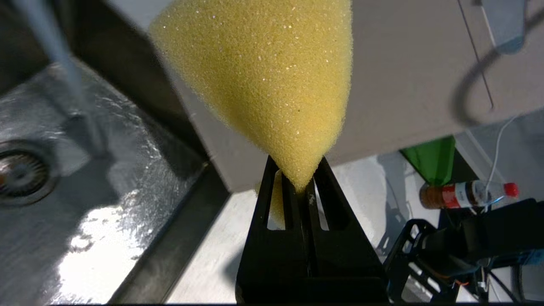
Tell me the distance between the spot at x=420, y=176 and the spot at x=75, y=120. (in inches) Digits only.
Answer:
32.2
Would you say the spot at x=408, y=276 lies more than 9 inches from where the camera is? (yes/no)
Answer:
yes
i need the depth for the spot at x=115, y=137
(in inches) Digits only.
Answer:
22.6
